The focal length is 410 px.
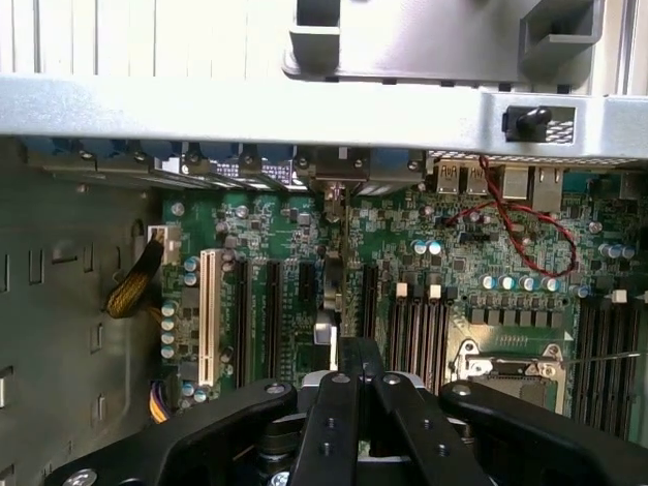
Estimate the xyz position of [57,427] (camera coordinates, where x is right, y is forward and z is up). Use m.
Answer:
(-0.119, 0.179, -0.082)

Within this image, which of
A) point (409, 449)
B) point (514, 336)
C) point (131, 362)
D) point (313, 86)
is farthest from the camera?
point (514, 336)

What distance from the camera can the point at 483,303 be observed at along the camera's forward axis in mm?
264

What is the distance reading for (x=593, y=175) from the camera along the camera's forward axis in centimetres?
24.8

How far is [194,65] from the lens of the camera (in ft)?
0.90

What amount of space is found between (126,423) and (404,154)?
0.738 ft

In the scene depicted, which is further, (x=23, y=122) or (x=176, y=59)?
(x=176, y=59)

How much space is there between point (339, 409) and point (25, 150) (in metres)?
0.15

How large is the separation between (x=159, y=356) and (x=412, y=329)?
174 mm

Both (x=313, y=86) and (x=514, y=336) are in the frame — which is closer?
(x=313, y=86)

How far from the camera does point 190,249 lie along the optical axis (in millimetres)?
263

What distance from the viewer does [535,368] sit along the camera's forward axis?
0.866 ft

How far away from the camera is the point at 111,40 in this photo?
27.4 cm

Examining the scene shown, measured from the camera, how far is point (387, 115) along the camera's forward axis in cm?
10.8

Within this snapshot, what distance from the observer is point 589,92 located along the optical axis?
27.3 centimetres

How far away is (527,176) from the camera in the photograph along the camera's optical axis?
0.23 metres

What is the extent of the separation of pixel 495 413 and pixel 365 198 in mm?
179

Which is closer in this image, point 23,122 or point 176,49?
point 23,122

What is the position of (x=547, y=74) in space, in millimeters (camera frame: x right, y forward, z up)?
(151, 273, 113)

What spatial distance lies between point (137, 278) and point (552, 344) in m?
0.26

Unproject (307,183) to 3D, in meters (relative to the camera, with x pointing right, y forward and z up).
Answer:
(-0.008, 0.193, 0.028)

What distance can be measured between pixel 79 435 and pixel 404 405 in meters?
0.18

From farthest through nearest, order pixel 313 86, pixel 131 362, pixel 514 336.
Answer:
1. pixel 514 336
2. pixel 131 362
3. pixel 313 86
